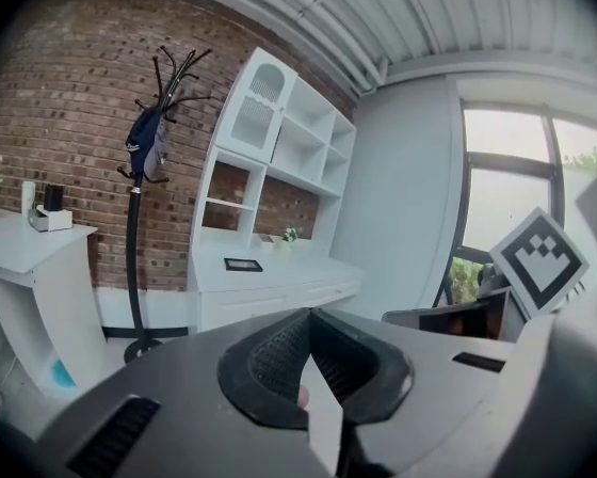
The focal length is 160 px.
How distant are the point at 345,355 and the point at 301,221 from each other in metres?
1.40

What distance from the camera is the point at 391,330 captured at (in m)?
0.07

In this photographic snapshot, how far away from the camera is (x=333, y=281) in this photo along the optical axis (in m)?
0.84

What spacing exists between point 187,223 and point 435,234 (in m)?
1.69

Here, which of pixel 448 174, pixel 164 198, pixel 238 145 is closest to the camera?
pixel 238 145

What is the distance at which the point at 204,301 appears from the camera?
44.2 cm

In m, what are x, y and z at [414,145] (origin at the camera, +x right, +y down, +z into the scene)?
(0.977, -0.789, 1.055)

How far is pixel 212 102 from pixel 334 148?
35.62 inches

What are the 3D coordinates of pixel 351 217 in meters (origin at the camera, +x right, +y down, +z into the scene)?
(0.485, -0.200, 1.424)

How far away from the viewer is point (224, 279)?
52.8 centimetres

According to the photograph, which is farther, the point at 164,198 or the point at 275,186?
the point at 275,186

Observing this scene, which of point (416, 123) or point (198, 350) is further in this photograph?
point (416, 123)

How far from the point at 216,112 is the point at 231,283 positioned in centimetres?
104.9

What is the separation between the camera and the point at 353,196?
142.5 centimetres

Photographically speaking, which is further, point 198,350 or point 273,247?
point 273,247

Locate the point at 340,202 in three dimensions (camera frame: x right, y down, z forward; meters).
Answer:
(0.350, -0.306, 1.289)

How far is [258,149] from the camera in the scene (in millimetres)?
754

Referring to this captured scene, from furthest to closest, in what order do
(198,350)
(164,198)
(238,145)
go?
(164,198)
(238,145)
(198,350)

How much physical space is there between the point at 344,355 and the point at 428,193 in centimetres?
138.5

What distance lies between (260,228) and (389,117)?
161.4cm

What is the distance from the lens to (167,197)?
79.5cm

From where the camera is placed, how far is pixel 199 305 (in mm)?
441

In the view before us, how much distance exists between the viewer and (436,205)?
37.27 inches
